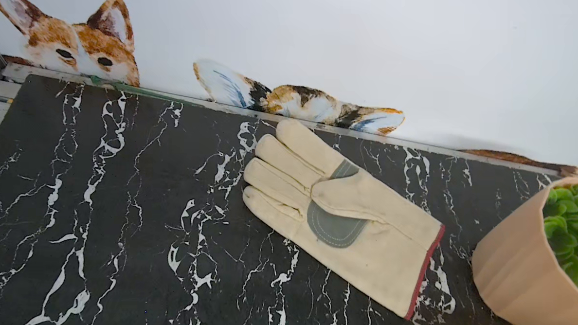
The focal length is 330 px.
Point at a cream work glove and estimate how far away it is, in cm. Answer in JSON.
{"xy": [319, 201], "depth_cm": 38.2}
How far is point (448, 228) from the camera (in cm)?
42.5
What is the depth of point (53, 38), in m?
0.392
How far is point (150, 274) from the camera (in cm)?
32.8
